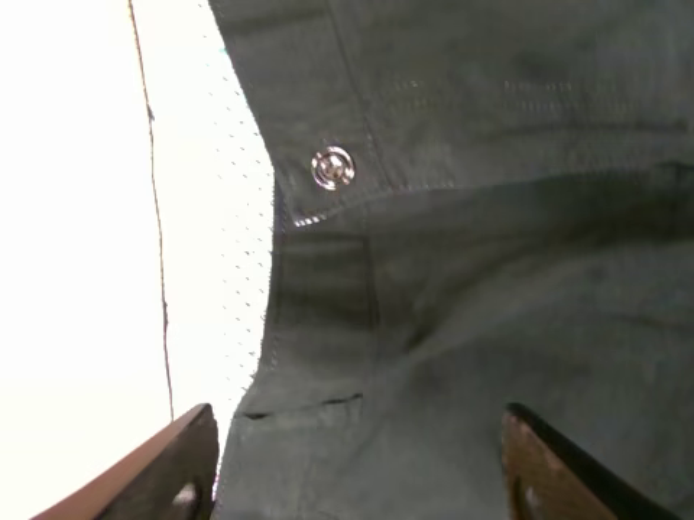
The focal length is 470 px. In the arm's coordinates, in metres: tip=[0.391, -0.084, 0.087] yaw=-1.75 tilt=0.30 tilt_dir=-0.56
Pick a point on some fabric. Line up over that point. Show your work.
Fabric: at (560, 259)
Where the gripper would land: (334, 304)
Gap right in the image ≈ 0.096 m
Gap up in the image ≈ 0.016 m
Image right, in the arm's axes = (cos(yaw), sin(yaw)) = (cos(-1.75), sin(-1.75)) = (-0.178, -0.984)
Image up, in the arm's axes = (-sin(yaw), cos(yaw)) = (0.984, -0.178)
Move = gap right × image right + gap up × image up = 0.096 × (-0.178, -0.984) + 0.016 × (0.984, -0.178) = (-0.001, -0.097) m
New position = tip + move = (0.391, -0.084) + (-0.001, -0.097) = (0.390, -0.181) m
Length of the move = √((-0.001)² + (-0.097)²) = 0.097 m
Already lined up (within 0.02 m)? 0.097 ≥ 0.02, so no
